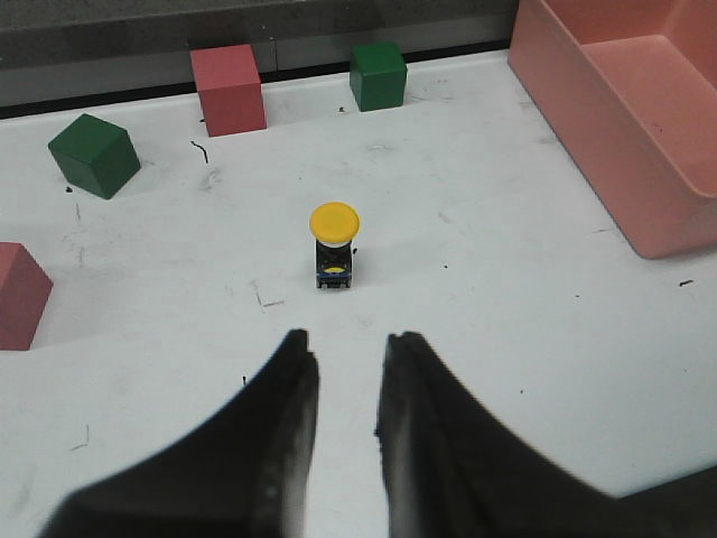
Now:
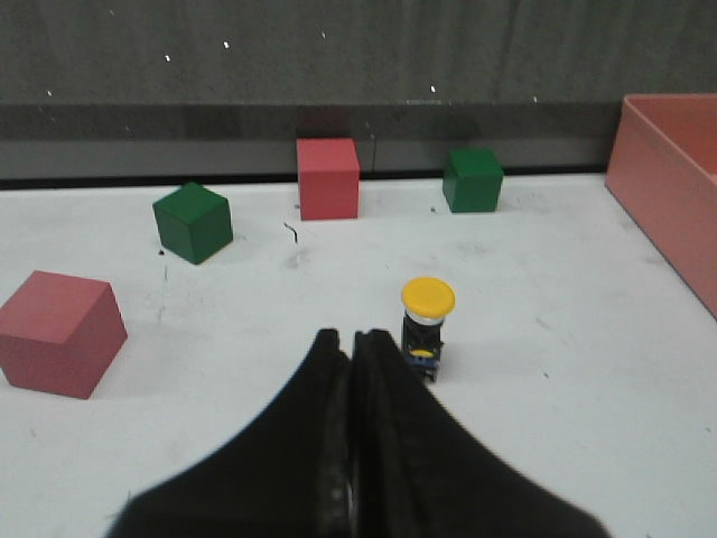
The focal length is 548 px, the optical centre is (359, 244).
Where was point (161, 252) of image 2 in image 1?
[69, 189]
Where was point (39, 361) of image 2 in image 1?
out of view
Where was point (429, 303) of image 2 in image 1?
[337, 229]
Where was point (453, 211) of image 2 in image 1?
[361, 109]
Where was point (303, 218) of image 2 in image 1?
[210, 134]
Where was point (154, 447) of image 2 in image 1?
[100, 385]
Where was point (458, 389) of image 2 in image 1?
[370, 291]
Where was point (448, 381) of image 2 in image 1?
[361, 285]
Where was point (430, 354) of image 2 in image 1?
[342, 269]
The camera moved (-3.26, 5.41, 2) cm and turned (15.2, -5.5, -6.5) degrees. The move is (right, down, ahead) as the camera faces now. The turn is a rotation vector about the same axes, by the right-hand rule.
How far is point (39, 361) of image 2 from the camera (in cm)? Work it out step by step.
Same point in image 1: out of view, so can't triangulate
Depth ≈ 36.6 cm
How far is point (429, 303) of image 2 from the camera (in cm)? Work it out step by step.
Same point in image 1: (337, 229)
Lens distortion: small
With the camera's turn undone = (337, 229) rotated by (-15.2, 5.5, 6.5) degrees = (383, 377)
Parallax in y = 377 - 303 = 74 px
Pixels from centre = 377 - 244 = 133 px
Depth = (focal length * move down - pixels from centre * move ahead) / parallax = (548 * 5.41 - 133 * 2) / 74 = (2964.68 - 266) / 74 = 2698.68 / 74 = 36.5 cm
